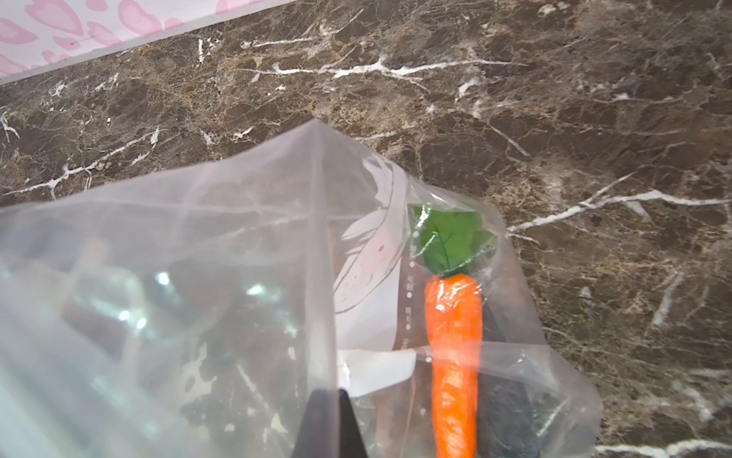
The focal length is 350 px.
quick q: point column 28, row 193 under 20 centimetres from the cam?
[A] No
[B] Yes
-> [A]
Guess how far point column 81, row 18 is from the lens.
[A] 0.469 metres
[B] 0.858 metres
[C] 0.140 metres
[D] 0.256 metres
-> [A]
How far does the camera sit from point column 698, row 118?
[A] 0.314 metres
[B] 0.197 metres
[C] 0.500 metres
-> [A]
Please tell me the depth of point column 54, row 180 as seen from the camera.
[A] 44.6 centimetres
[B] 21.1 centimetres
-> [A]
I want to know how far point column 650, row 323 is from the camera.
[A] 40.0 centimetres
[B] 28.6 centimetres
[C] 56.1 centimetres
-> [B]
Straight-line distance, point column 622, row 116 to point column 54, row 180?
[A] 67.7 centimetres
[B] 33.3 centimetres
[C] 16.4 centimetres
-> [A]
